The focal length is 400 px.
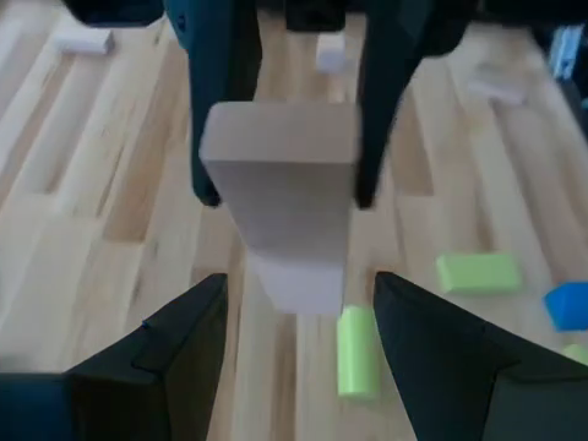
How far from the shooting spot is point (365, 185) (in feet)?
0.288

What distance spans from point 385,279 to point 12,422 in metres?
0.084

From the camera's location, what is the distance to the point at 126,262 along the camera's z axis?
32.2cm

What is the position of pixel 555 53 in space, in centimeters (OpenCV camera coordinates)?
(33.0, -21.1, 52.0)

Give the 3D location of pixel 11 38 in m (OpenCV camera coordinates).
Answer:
(-0.343, -0.221, 0.458)

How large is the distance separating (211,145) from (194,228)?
28.1cm

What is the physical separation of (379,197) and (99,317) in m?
0.265

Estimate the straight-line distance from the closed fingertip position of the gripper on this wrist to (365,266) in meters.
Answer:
0.241

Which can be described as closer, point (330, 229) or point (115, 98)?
point (330, 229)

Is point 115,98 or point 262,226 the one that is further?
point 115,98

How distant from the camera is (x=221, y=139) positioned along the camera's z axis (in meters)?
0.075

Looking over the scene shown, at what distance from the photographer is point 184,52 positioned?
1.559 feet

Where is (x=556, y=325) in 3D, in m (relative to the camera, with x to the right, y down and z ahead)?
(0.212, 0.085, 0.331)

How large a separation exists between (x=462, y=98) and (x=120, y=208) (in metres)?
0.396

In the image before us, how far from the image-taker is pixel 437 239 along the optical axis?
36.6 centimetres

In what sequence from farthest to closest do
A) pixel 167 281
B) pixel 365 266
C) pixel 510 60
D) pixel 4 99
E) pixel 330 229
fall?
pixel 510 60
pixel 4 99
pixel 365 266
pixel 167 281
pixel 330 229

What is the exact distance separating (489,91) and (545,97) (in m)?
0.068

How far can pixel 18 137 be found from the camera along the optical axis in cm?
38.1

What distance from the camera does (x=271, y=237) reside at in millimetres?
104

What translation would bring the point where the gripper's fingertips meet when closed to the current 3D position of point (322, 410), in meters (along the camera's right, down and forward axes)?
(0.017, 0.114, 0.169)

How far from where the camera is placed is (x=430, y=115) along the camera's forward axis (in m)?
0.454

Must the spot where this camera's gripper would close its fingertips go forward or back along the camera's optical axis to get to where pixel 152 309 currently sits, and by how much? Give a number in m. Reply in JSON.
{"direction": "forward", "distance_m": 0.194}

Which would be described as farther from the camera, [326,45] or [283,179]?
[326,45]

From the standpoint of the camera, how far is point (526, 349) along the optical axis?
0.067 meters

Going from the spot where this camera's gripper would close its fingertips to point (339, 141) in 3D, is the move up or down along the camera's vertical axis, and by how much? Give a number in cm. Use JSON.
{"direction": "up", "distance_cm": 3.5}

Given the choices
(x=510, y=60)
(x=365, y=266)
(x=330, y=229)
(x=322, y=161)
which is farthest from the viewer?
(x=510, y=60)

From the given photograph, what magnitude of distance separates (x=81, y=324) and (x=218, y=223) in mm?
136
